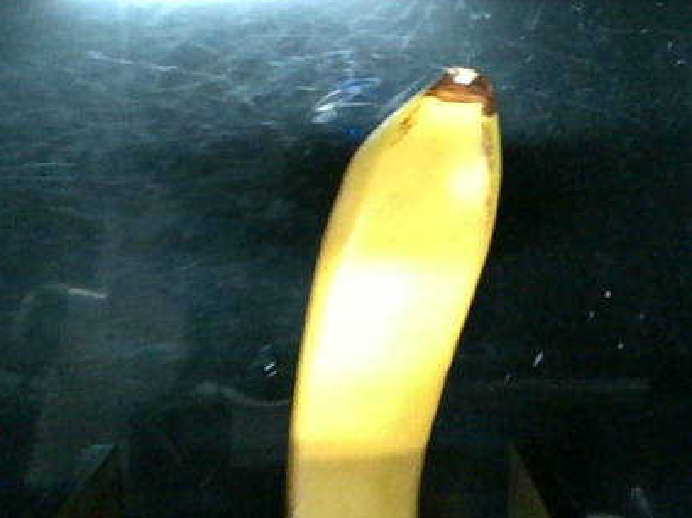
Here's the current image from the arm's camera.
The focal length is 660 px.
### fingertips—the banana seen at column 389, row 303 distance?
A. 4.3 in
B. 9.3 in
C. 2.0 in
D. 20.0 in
C

